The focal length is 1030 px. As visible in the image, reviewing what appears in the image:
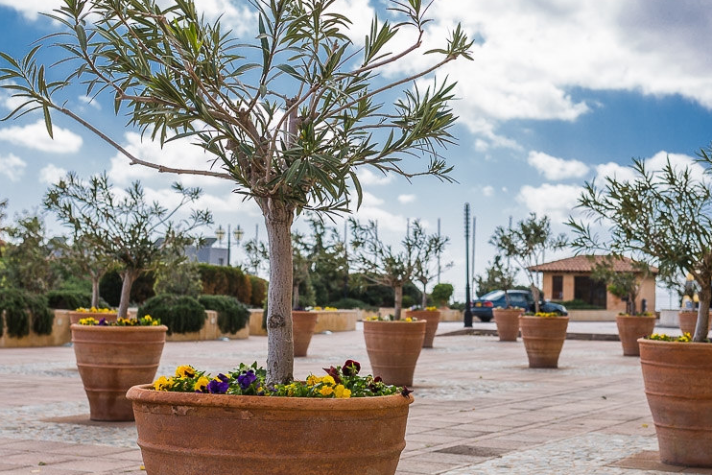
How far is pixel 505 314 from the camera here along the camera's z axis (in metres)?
28.3

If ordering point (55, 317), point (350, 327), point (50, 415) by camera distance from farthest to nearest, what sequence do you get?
point (350, 327), point (55, 317), point (50, 415)

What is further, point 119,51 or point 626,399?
point 626,399

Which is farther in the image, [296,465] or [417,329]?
[417,329]

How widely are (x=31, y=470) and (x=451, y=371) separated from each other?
35.2 feet

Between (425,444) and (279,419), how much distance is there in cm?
568

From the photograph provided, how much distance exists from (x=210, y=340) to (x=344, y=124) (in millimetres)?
25625

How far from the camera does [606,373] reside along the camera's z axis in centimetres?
1712

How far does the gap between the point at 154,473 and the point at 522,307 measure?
39.0 meters

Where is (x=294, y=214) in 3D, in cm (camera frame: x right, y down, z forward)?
(-23, -8, 380)

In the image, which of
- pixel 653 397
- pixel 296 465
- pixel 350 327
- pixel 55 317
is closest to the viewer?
pixel 296 465

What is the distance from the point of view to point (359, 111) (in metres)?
3.94

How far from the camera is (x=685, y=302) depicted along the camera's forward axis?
35.2 meters

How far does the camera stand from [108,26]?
3.77 meters

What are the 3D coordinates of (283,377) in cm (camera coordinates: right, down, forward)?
(-25, 49, 359)

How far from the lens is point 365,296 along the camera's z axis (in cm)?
5027

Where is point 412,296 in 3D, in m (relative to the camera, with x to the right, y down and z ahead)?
(2.80, 2.97, 50.95)

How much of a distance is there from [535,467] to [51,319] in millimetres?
18520

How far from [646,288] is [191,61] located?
63100mm

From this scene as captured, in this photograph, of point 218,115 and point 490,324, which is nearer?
point 218,115

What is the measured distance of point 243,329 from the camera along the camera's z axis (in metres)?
30.6

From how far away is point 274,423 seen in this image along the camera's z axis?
3.11 meters

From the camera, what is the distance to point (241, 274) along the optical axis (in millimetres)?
41751
